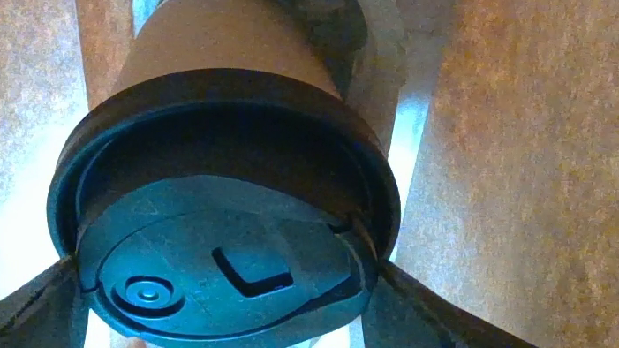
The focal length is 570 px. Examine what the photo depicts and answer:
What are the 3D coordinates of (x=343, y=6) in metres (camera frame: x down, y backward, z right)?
(-0.062, -0.220, 0.011)

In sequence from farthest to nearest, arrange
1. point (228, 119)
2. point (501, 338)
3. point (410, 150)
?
point (410, 150), point (228, 119), point (501, 338)

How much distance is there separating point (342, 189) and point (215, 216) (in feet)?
0.094

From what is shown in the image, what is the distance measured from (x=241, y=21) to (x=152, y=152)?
0.076m

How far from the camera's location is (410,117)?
0.769 feet

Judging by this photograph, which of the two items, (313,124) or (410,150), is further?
(410,150)

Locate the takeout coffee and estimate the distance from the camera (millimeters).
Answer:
(223, 142), 120 millimeters

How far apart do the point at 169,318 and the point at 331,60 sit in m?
0.132

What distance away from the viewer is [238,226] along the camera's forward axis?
0.396 ft

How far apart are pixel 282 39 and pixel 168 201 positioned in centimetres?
8.4

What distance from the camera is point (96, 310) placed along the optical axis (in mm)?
132

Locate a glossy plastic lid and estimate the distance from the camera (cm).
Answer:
(230, 261), 12.6 cm

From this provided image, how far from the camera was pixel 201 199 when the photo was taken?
0.117 metres

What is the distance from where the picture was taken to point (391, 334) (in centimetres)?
12.4

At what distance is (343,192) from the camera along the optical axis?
0.127 m

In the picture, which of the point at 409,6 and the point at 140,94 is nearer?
the point at 140,94

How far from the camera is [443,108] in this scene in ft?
0.744

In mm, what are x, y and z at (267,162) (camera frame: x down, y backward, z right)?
(-2, -120, -9)

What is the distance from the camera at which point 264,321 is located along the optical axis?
0.444 feet
